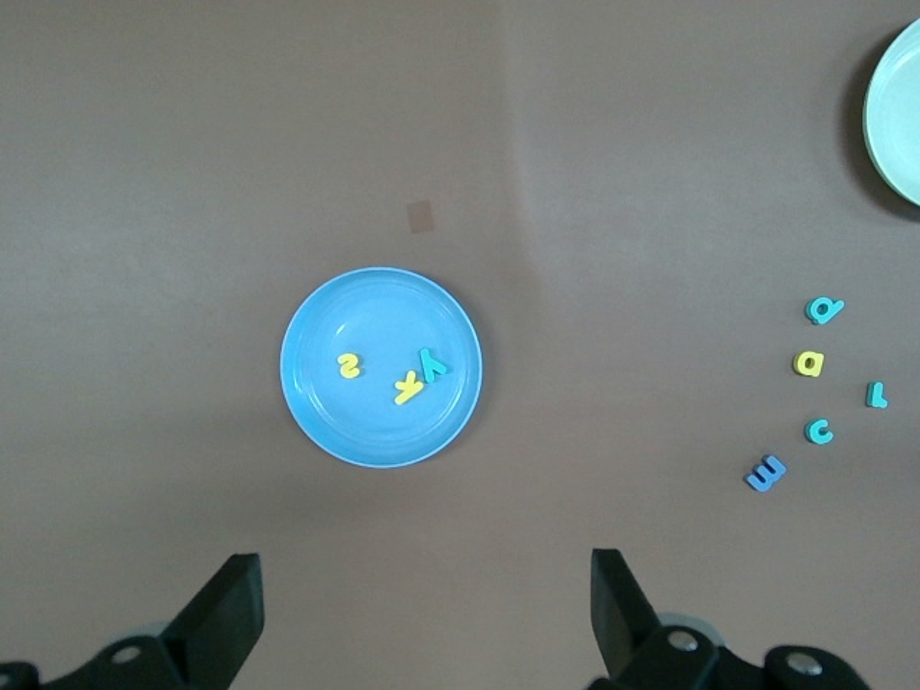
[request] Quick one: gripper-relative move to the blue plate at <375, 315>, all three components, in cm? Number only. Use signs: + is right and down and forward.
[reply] (-7.9, -6.3, 40.1)
